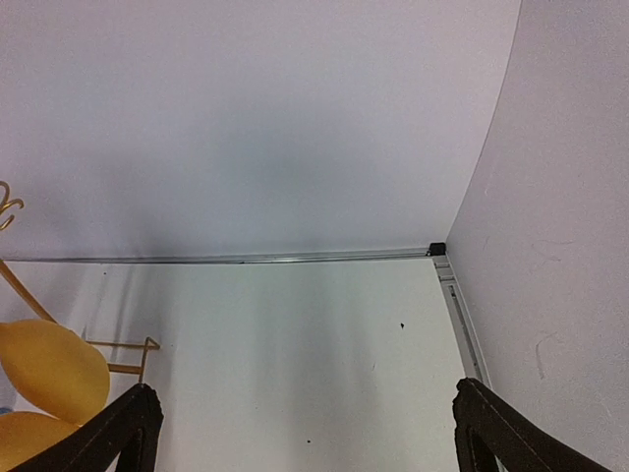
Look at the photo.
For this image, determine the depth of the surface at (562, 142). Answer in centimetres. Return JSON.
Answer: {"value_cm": 29.0}
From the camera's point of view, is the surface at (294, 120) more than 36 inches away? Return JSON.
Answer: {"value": false}
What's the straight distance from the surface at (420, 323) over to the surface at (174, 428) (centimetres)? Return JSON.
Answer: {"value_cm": 39.4}
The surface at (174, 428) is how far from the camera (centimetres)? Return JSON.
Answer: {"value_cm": 38.1}
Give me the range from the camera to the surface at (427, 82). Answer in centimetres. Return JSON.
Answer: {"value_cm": 39.0}
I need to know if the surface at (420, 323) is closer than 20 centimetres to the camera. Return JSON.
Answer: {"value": false}
